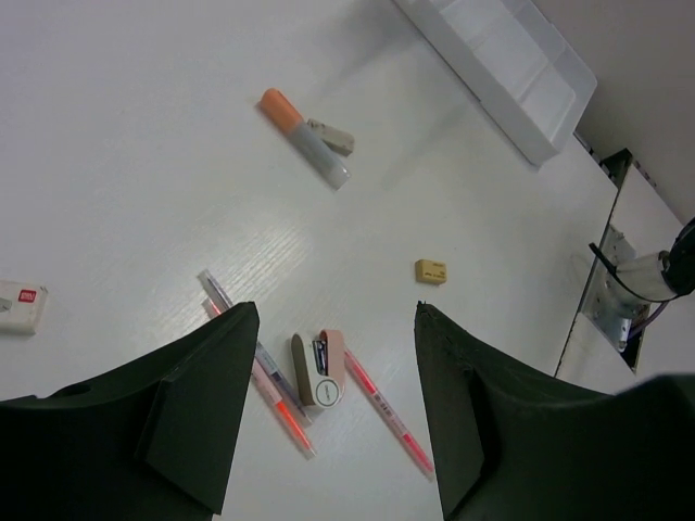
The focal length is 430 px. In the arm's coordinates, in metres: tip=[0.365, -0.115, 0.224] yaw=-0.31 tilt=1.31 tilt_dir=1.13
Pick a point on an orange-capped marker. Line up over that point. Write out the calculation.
Orange-capped marker: pixel (276, 107)
Where the gripper would land: (223, 386)
Error right in the image: about 0.019 m
Error up in the image: about 0.262 m
Image right, in the arm's axes = (cos(yaw), sin(yaw)) = (cos(-0.31), sin(-0.31)) = (0.952, -0.305)
Image up, in the arm's axes = (-sin(yaw), cos(yaw)) = (0.305, 0.952)
Move = error right * image right + error up * image up = 0.019 * (0.952, -0.305) + 0.262 * (0.305, 0.952) = (0.098, 0.244) m
Target = tip + move = (0.365, -0.115) + (0.098, 0.244) = (0.463, 0.129) m
Distance to move = sqrt(0.098^2 + 0.244^2) = 0.263 m
Lined up before moving (within 0.02 m)? 0.263 >= 0.02, so no
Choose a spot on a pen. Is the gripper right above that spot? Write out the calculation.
Pen: pixel (355, 369)
Where the gripper would land: (223, 386)
Error right in the image: about 0.115 m
Error up in the image: about 0.020 m
Image right, in the arm's axes = (cos(yaw), sin(yaw)) = (cos(-0.31), sin(-0.31)) = (0.952, -0.305)
Image up, in the arm's axes = (-sin(yaw), cos(yaw)) = (0.305, 0.952)
Move = error right * image right + error up * image up = 0.115 * (0.952, -0.305) + 0.020 * (0.305, 0.952) = (0.116, -0.016) m
Target = tip + move = (0.365, -0.115) + (0.116, -0.016) = (0.481, -0.131) m
Distance to move = sqrt(0.116^2 + (-0.016)^2) = 0.117 m
Lined up (within 0.02 m)? 0.117 >= 0.02, so no
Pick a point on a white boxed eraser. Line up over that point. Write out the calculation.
White boxed eraser: pixel (23, 301)
Where the gripper would land: (223, 386)
Error right in the image: about -0.136 m
Error up in the image: about 0.044 m
Image right, in the arm's axes = (cos(yaw), sin(yaw)) = (cos(-0.31), sin(-0.31)) = (0.952, -0.305)
Image up, in the arm's axes = (-sin(yaw), cos(yaw)) = (0.305, 0.952)
Move = error right * image right + error up * image up = -0.136 * (0.952, -0.305) + 0.044 * (0.305, 0.952) = (-0.116, 0.083) m
Target = tip + move = (0.365, -0.115) + (-0.116, 0.083) = (0.249, -0.032) m
Distance to move = sqrt((-0.116)^2 + 0.083^2) = 0.143 m
Lined up before moving (within 0.02 m)? 0.143 >= 0.02, so no
